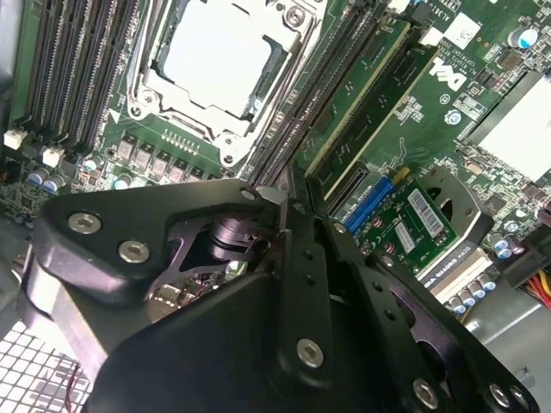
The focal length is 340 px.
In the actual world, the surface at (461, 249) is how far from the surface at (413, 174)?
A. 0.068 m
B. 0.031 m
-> A
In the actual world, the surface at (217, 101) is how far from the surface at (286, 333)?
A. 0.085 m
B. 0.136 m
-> B
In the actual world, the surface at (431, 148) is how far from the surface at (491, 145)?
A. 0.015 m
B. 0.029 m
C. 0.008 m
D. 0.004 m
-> B
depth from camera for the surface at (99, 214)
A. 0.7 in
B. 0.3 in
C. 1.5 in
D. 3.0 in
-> D
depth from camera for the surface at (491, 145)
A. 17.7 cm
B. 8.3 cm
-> A
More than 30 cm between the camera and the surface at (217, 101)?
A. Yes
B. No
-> B
